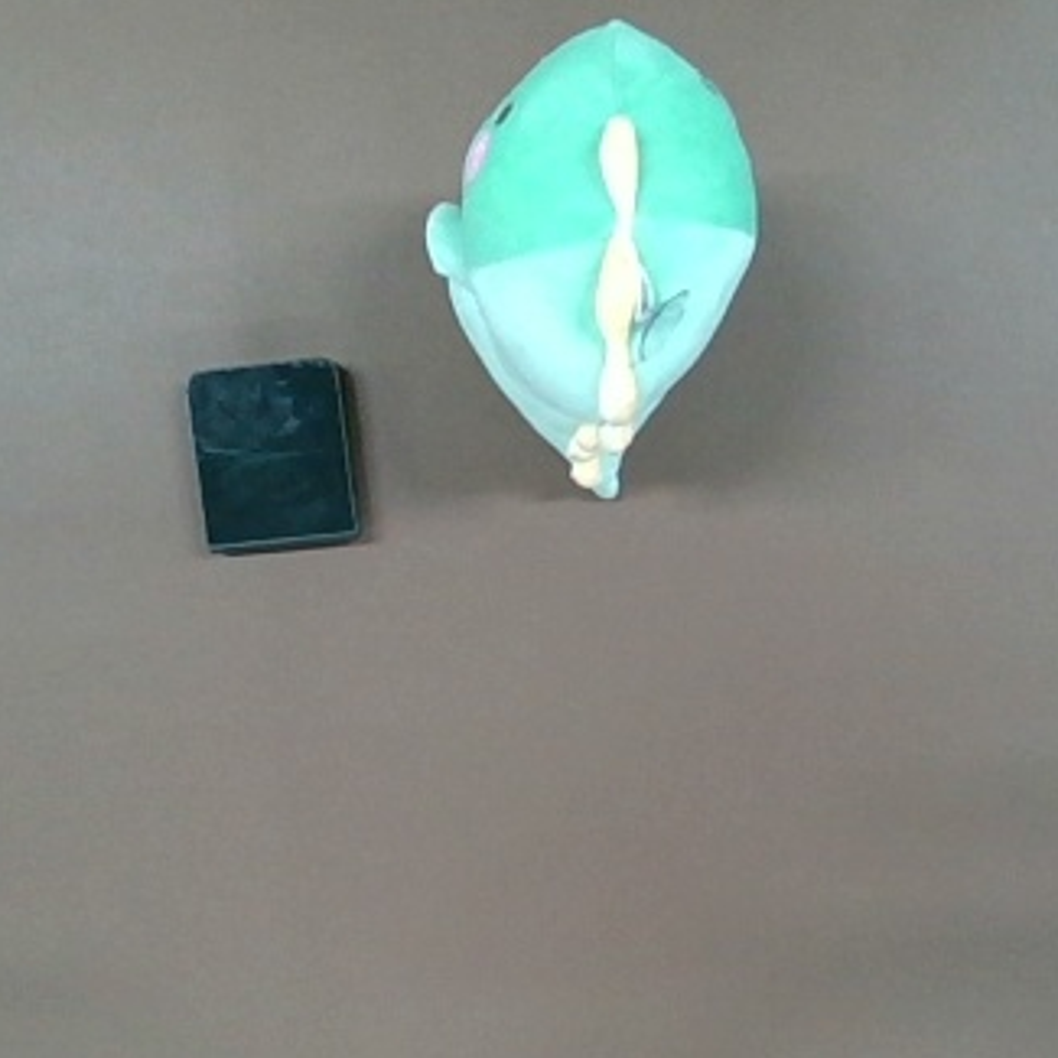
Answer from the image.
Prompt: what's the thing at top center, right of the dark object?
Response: Green plush toy

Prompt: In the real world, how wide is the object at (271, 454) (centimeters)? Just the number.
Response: 7.5

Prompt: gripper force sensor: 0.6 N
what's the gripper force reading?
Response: The gripper force sensor reads 0.6 N.

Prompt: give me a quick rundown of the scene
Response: A green plush toy with a cream ridge down its back sits on a plain brownish-gray surface. A dark, flat rectangular object lies to its left. The rest of the surface is clear.

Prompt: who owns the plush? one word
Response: Unknown

